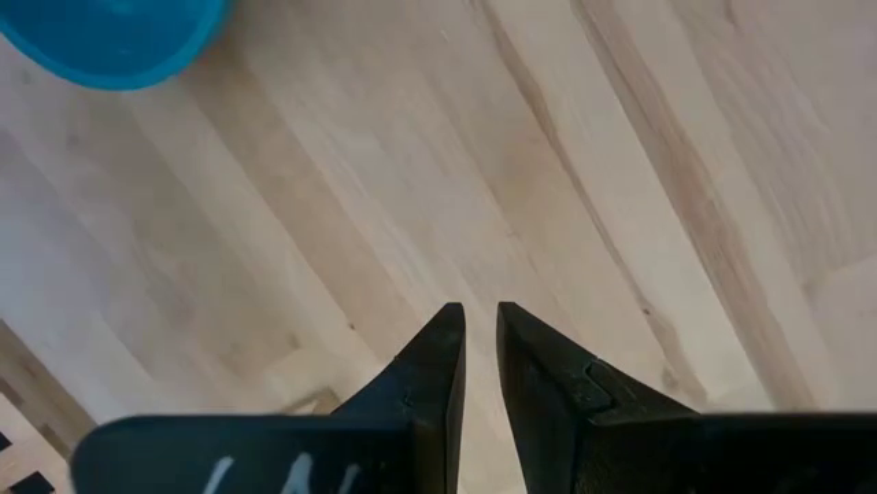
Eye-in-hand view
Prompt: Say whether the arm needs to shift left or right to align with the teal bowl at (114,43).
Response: Easy: left.

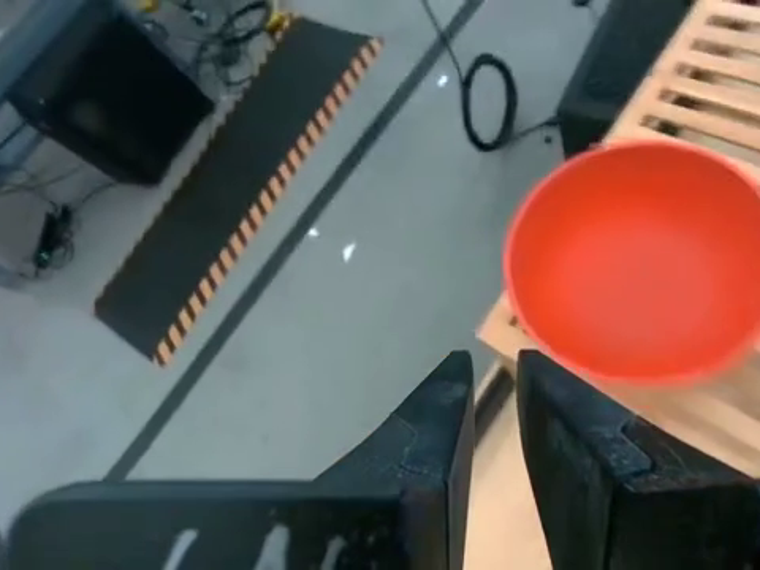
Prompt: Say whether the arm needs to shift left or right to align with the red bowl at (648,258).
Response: Easy: right.

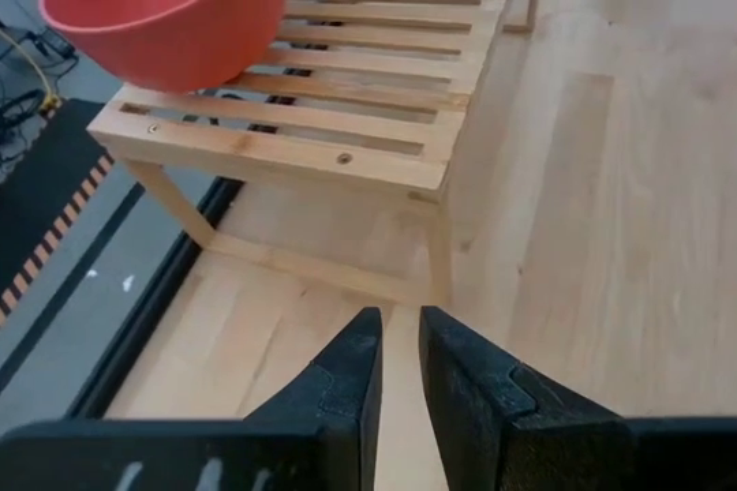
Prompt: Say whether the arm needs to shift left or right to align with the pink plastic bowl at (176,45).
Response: Easy: left.

